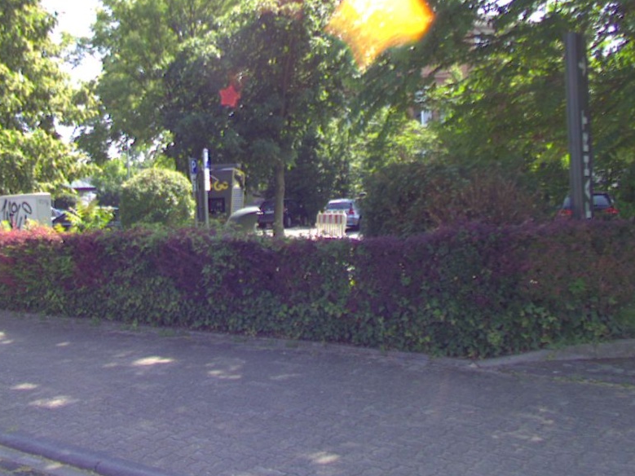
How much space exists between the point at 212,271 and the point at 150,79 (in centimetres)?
2251

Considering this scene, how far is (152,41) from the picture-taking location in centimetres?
2876

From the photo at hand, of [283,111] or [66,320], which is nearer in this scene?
[66,320]

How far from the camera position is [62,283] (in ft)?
31.8

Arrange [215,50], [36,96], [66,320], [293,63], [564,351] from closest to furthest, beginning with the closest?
[564,351]
[66,320]
[36,96]
[215,50]
[293,63]

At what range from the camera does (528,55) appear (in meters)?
13.6

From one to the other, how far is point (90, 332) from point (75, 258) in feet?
3.20

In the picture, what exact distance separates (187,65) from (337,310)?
17562 millimetres

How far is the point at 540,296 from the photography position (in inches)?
289

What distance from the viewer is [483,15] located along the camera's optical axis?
972 cm

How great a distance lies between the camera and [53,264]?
382 inches

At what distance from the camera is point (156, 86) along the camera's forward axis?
2641 centimetres

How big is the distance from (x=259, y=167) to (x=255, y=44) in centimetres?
389

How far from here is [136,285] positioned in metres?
9.11

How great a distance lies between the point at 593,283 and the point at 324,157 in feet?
124

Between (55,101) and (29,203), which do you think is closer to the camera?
(29,203)

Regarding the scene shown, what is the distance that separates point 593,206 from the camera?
8.50 metres

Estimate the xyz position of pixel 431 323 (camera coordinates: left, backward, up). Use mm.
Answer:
(-949, -7412, -721)

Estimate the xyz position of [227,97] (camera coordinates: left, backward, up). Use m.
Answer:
(2.71, -24.20, 4.09)

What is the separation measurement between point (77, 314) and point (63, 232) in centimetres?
134

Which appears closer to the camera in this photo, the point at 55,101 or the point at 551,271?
the point at 551,271

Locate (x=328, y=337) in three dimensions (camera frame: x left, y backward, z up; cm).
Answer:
(-8, -788, -91)

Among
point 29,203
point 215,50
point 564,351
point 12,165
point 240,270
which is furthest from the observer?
point 215,50
